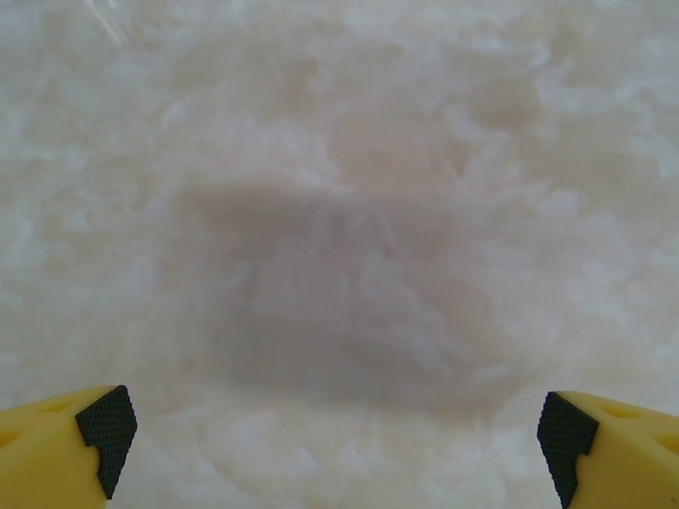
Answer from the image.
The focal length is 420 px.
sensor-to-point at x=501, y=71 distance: 22.3 cm
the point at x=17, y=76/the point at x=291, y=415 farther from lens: the point at x=17, y=76
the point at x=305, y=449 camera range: 16.7 cm
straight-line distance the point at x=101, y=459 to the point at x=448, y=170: 18.0 cm
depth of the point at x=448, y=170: 20.5 cm
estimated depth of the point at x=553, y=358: 17.1 cm
